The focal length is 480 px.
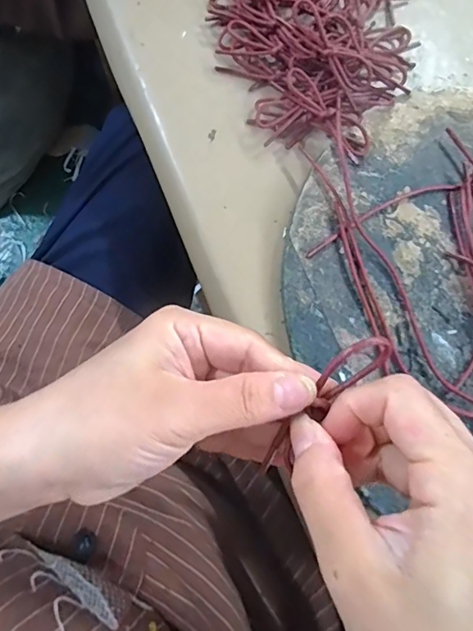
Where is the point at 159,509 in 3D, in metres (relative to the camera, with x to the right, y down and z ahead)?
(-0.056, 0.131, 0.365)

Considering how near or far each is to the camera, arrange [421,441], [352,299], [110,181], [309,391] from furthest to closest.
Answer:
[110,181] > [352,299] > [309,391] > [421,441]

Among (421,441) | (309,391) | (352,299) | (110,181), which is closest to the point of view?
(421,441)

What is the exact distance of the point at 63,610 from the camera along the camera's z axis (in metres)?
0.256

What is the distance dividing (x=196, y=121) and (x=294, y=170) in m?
0.078

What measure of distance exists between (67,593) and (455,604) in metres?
0.195

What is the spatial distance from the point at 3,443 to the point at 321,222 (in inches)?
8.66

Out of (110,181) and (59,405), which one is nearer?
(59,405)

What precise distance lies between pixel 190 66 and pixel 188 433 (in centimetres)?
26.4

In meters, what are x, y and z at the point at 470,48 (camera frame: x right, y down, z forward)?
(0.175, -0.201, 0.345)

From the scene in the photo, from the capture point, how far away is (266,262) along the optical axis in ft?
1.066

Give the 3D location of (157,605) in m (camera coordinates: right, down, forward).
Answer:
(-0.048, 0.166, 0.316)

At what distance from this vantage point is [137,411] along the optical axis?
0.188m

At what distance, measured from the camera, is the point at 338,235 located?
0.314 metres

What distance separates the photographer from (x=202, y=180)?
32.8 centimetres

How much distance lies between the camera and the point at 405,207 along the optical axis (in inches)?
12.60

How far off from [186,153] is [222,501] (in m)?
0.283

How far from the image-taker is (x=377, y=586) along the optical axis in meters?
0.171

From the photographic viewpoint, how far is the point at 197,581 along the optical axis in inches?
13.67

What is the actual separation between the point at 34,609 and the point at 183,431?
12.8 centimetres

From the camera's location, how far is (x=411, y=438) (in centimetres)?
17.9

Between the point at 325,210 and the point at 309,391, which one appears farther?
the point at 325,210

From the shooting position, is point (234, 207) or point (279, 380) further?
point (234, 207)
